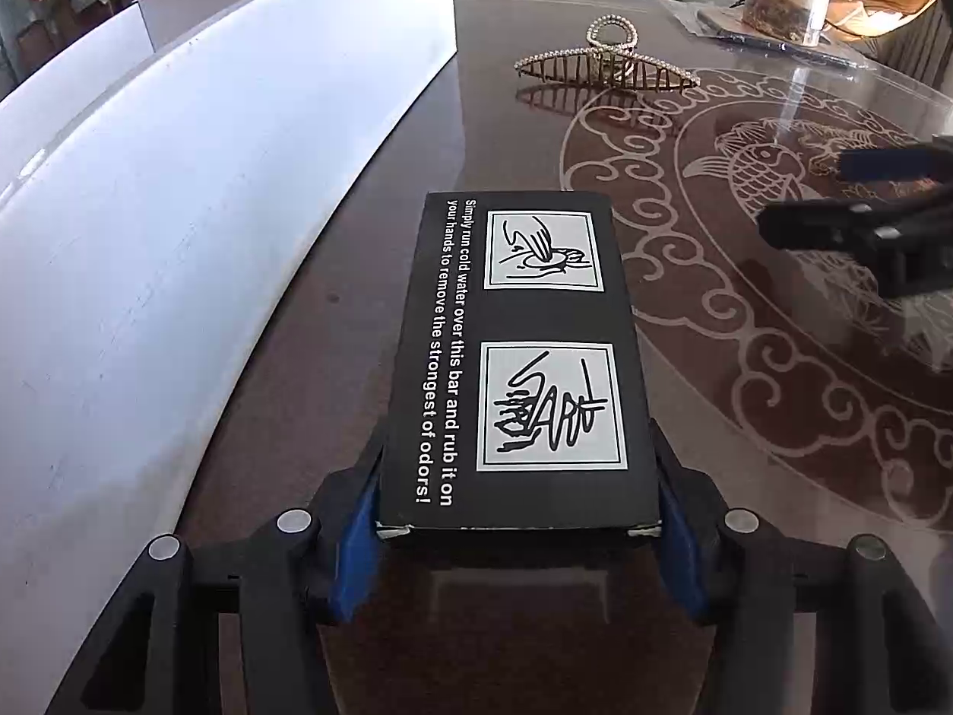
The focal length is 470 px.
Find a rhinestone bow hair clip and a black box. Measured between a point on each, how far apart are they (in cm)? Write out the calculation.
Rhinestone bow hair clip: at (606, 63), depth ≈ 27.2 cm
Black box: at (517, 407), depth ≈ 9.8 cm
Difference in the image plane ≈ 19.3 cm
Depth difference = 27.2 − 9.8 = 17.4 cm
Straight-line distance = √(difference in the image plane² + depth difference²) = √(19.3² + 17.4²) = 26.0 cm
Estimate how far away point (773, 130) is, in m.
0.24
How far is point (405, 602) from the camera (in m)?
0.10
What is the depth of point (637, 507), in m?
0.09
